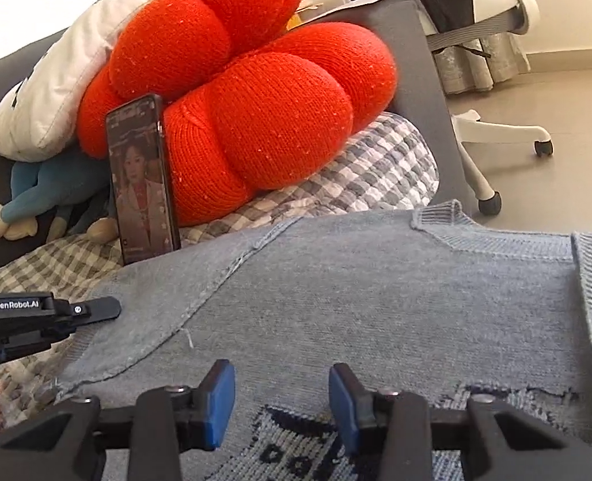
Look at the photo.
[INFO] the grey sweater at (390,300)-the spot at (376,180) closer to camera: grey sweater at (390,300)
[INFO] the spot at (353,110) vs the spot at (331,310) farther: spot at (353,110)
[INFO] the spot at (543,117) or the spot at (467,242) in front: spot at (467,242)
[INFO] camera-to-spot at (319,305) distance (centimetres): 21.0
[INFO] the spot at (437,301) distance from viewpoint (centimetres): 17.8
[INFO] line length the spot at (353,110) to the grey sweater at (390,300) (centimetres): 24.7
